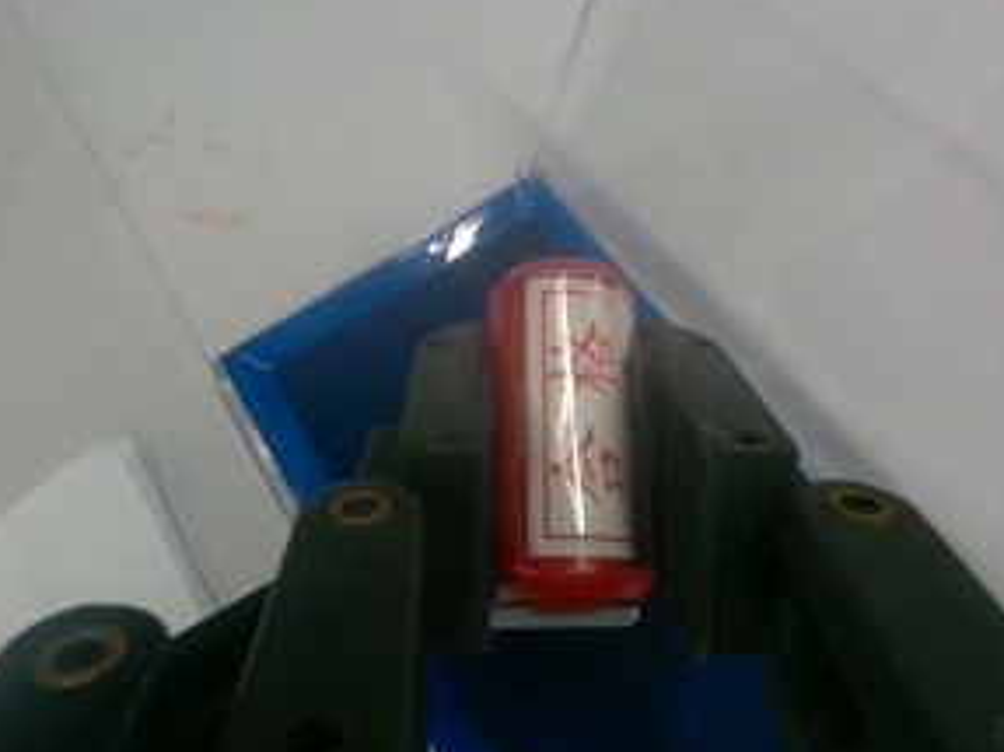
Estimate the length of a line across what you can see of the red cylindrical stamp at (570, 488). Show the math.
Actual size ≈ 4.4 cm
Opposite edges: (565, 260), (574, 613)
Apparent size = sqrt((574 - 565)^2 + (613 - 260)^2) = 353 px
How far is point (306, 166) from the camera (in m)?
0.207
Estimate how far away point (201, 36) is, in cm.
23.4
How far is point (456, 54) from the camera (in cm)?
22.1
